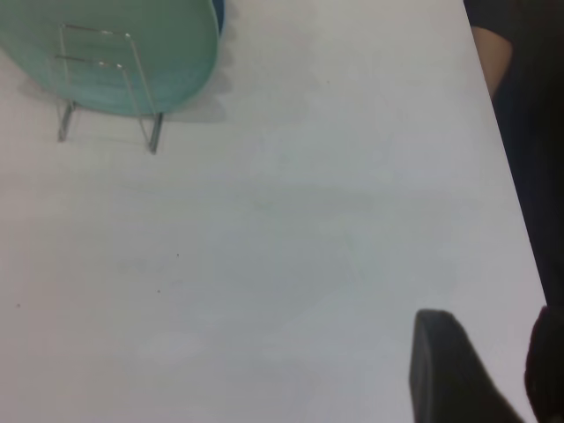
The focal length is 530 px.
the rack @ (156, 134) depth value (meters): 0.52
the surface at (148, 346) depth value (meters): 0.42
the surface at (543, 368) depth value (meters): 0.12
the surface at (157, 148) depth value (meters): 0.51
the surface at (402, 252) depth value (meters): 0.49
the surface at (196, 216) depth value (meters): 0.48
